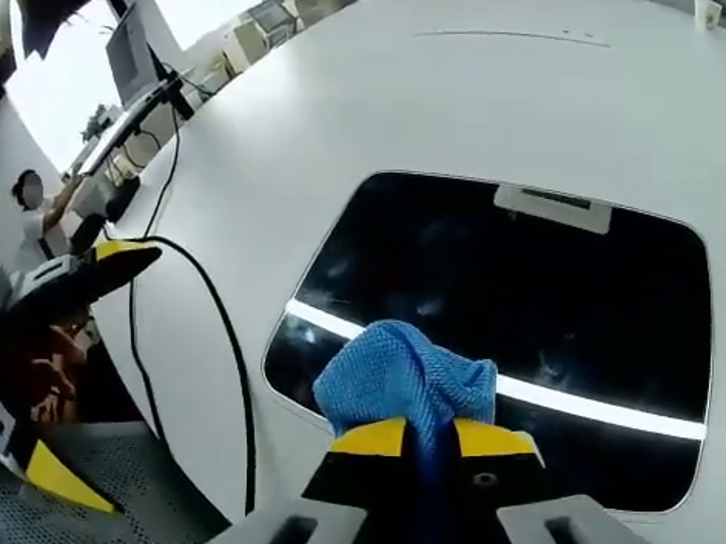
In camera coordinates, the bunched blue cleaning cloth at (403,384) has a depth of 0.108 m.
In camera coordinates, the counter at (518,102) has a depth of 0.228 m.
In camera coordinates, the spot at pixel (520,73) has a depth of 0.257 m.
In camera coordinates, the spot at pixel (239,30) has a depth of 3.002 m.
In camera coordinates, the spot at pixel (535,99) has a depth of 0.224 m.
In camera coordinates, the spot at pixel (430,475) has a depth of 0.088 m.
